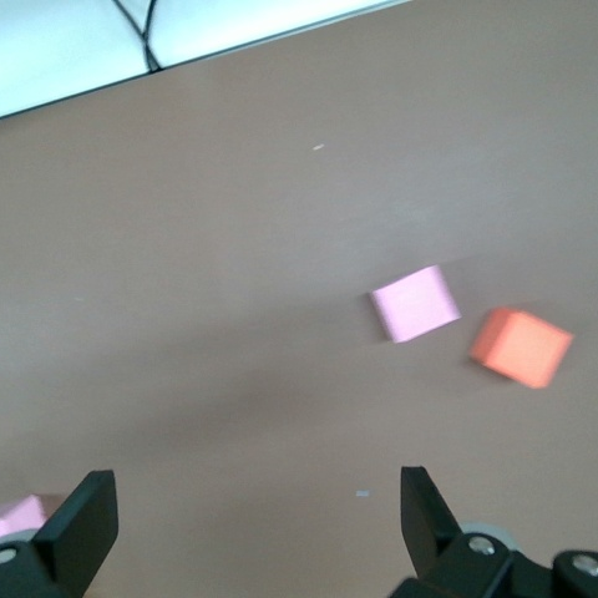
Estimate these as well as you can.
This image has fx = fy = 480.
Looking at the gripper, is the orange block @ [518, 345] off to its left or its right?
From the hand's current position, the orange block @ [518, 345] is to the right.
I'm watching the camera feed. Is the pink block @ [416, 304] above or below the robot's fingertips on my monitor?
In the image, the pink block @ [416, 304] is above the robot's fingertips.
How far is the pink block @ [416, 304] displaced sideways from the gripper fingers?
To line the gripper up with the pink block @ [416, 304], it needs to move 144 millimetres right.
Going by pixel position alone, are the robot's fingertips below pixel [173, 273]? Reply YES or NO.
YES.
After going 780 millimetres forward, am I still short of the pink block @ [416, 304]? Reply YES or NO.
NO
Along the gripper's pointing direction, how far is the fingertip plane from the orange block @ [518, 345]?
Measured along the approach axis, the fingertips are short of the orange block @ [518, 345] by 324 millimetres.
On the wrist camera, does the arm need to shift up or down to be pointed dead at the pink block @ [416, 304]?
As shown by the wrist cam, the gripper reaches the pink block @ [416, 304] in aim by moving up.
